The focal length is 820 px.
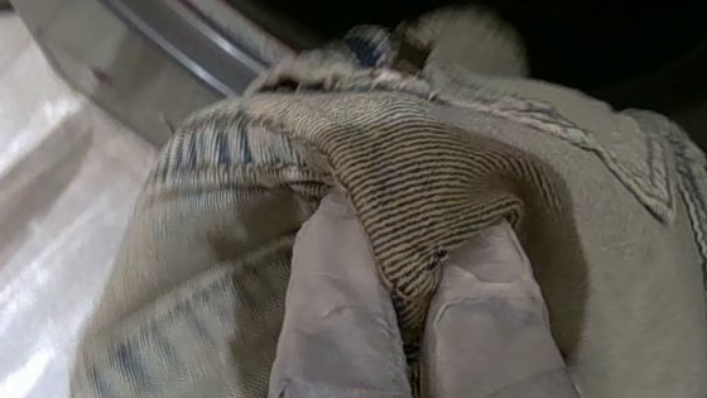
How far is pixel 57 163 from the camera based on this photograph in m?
0.875

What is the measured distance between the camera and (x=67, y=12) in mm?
655

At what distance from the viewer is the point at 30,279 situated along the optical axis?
83.4 centimetres

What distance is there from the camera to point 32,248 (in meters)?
0.844

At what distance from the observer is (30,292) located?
0.830m

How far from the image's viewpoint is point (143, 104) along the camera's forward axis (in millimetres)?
754

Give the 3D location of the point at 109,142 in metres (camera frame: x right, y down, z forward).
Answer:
(-0.266, -0.061, 0.886)

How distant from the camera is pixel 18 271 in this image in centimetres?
83.6

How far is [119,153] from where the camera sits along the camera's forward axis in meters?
0.882

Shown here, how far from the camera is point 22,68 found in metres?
0.907
